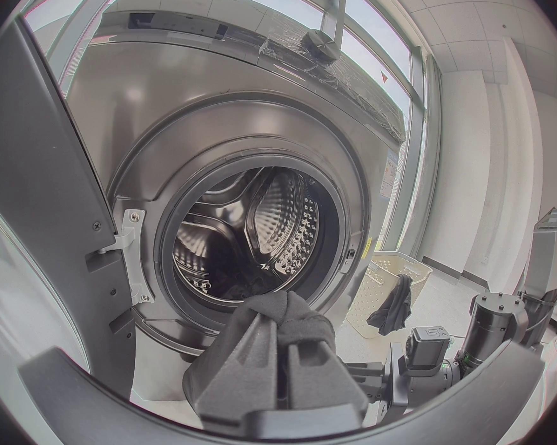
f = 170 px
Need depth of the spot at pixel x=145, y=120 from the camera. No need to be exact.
It's 5in away.

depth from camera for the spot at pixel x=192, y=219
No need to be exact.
Around 17in.

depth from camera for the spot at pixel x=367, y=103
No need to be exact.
9in from the camera.

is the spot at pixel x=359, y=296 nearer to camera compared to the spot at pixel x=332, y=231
nope

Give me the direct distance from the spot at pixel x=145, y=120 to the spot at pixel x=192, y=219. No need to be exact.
14in

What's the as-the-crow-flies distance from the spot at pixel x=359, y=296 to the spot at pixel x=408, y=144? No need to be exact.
Straight line: 70in.

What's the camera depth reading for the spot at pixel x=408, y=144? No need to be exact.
Approximately 56in.

